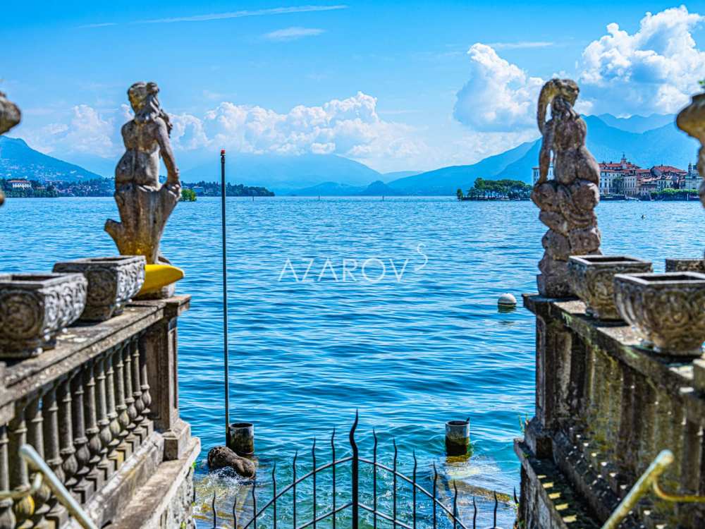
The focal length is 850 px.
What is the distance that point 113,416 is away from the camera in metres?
5.98

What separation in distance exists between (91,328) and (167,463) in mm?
2098

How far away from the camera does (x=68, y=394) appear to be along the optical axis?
510cm

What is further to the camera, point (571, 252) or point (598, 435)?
point (571, 252)

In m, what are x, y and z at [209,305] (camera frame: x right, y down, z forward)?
(-5.16, 1.46, 30.47)

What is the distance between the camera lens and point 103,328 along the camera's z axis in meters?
5.52

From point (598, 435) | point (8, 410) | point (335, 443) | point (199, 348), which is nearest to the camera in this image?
point (8, 410)

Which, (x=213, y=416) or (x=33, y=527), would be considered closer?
(x=33, y=527)

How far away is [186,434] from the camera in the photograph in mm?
7578

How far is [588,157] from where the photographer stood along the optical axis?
288 inches

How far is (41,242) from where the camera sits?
6222cm

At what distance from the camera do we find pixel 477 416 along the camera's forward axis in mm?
16188

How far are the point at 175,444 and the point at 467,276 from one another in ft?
119

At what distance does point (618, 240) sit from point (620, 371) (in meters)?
67.0

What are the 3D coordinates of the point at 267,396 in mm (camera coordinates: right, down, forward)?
(-1770, 2754, 17641)

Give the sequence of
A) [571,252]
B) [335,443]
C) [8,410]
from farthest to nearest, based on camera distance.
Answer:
[335,443]
[571,252]
[8,410]

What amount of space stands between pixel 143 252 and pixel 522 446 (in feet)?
12.2

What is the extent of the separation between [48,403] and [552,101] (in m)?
4.93

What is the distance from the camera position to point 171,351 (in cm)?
724

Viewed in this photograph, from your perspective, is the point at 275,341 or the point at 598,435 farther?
the point at 275,341

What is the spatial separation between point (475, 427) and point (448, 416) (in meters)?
0.81

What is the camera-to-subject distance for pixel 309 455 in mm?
14062

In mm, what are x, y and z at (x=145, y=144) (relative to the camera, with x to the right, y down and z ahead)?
(-1791, -1034, 7328)
